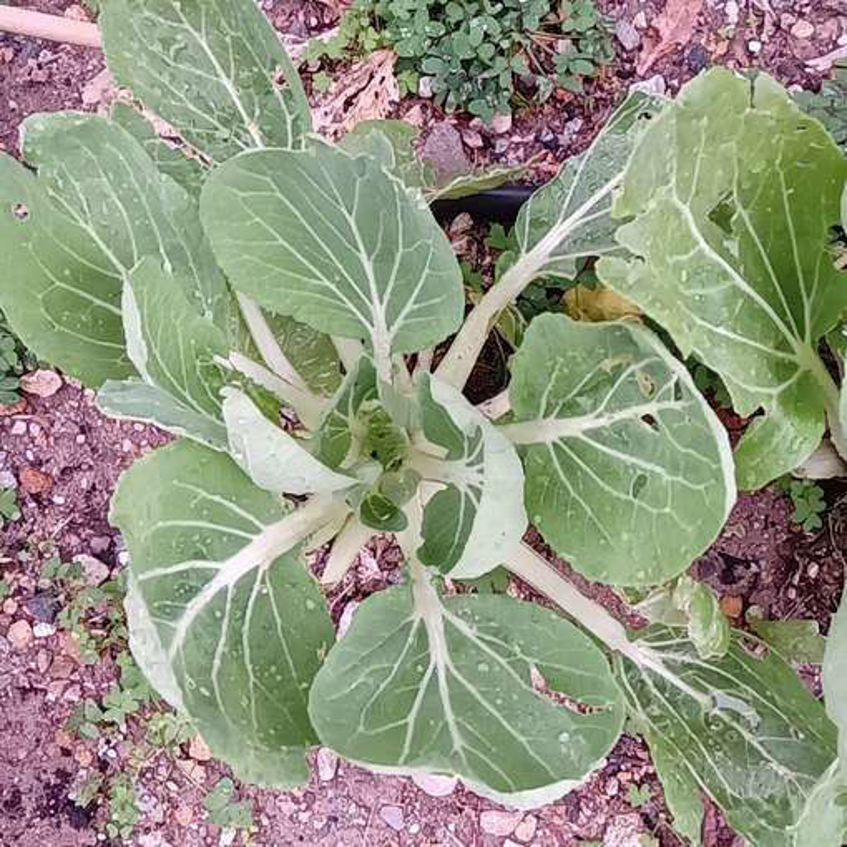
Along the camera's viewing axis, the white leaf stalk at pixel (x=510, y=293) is 75.4cm out.
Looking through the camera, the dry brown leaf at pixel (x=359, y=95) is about 86.6cm away.
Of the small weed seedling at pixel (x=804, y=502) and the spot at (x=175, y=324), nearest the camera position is the spot at (x=175, y=324).
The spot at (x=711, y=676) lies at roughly 73.3cm from the camera.
